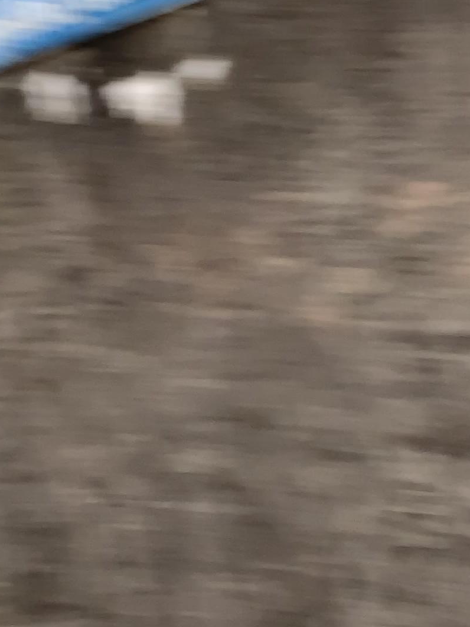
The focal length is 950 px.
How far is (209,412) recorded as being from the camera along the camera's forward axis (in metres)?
2.39

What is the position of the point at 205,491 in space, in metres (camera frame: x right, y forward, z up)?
(-0.08, 2.40, -0.45)

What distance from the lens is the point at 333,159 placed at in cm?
218

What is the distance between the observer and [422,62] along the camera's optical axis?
2062mm

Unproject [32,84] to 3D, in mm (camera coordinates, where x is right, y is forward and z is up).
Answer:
(-576, 2664, 652)

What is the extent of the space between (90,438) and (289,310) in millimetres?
715

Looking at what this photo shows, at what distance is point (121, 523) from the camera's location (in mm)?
2547

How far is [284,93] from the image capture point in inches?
88.1

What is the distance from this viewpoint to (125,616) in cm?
255

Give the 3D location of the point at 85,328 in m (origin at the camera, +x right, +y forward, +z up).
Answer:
(-0.41, 2.59, -0.04)

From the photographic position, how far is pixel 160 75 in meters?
2.43

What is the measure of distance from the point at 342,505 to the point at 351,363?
33cm

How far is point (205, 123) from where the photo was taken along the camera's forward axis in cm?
236

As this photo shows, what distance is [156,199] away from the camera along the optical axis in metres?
2.45
